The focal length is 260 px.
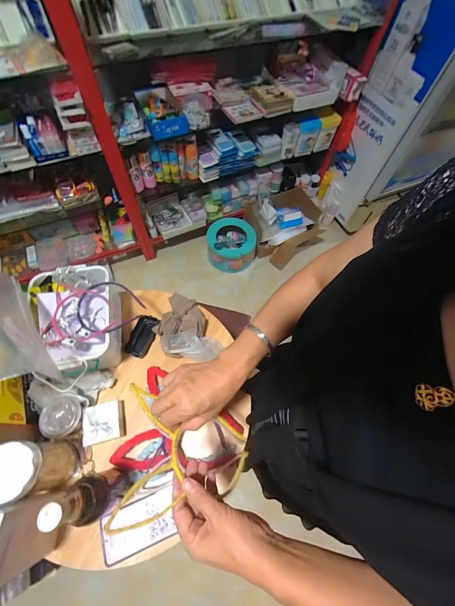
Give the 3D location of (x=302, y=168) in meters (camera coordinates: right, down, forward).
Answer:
(0.463, -0.834, 1.598)

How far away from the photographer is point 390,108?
1.234m

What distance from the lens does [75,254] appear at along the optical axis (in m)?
1.366

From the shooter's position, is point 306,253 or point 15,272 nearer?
point 15,272

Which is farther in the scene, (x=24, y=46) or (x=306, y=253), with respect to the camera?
(x=306, y=253)

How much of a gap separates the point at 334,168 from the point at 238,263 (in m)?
0.838

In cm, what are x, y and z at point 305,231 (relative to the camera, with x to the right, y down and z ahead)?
(47.3, -43.6, 157.2)

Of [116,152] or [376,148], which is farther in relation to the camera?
[376,148]

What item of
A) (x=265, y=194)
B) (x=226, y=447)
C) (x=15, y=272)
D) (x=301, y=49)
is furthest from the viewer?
(x=265, y=194)

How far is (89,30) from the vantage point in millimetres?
802

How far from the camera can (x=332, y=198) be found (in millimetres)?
1627

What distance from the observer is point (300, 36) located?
3.450ft

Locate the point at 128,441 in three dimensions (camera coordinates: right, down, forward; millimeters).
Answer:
(-210, 293, 545)

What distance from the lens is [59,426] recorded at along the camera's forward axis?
526 mm

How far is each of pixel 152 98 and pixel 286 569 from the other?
1.378 m

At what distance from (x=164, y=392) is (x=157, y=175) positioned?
3.683 ft

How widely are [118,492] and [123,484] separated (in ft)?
0.046

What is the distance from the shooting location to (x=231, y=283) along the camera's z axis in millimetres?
1537

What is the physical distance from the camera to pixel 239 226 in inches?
60.06

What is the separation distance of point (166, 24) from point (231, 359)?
115.1 centimetres

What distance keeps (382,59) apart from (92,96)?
4.105 feet

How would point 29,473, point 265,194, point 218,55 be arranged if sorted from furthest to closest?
1. point 265,194
2. point 218,55
3. point 29,473

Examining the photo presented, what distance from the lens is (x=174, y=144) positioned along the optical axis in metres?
1.090
